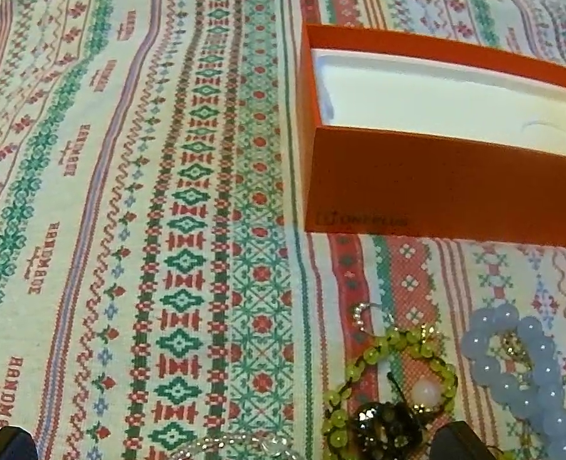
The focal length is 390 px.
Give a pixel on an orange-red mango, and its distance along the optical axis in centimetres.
I don't see an orange-red mango.
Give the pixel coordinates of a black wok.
The camera can't see the black wok from here.
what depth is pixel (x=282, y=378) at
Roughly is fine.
About 16 cm.
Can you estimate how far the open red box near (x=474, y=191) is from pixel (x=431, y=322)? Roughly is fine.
About 6 cm.
